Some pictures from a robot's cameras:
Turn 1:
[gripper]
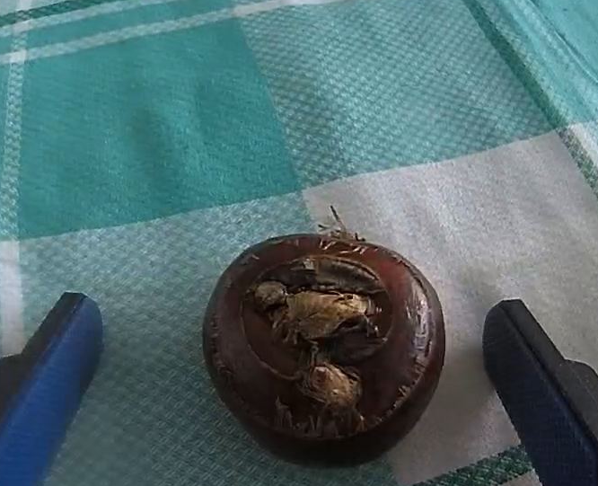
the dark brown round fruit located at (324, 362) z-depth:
0.093 meters
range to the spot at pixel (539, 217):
0.136 meters
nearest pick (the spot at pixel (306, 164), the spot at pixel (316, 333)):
the spot at pixel (316, 333)
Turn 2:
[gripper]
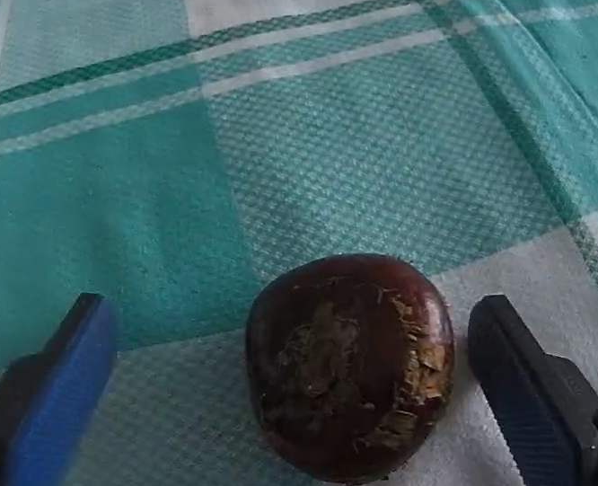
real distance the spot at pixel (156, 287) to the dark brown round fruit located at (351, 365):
0.057 meters
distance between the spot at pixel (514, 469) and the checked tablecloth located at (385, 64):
0.118 meters
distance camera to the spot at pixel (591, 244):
0.128 meters
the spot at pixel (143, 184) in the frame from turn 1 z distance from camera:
0.138 meters
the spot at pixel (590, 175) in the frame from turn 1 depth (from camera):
0.143 meters
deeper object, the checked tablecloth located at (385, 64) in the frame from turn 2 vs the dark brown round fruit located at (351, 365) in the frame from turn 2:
the checked tablecloth
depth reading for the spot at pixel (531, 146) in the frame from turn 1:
0.147 meters
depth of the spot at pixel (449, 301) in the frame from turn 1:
0.125 meters
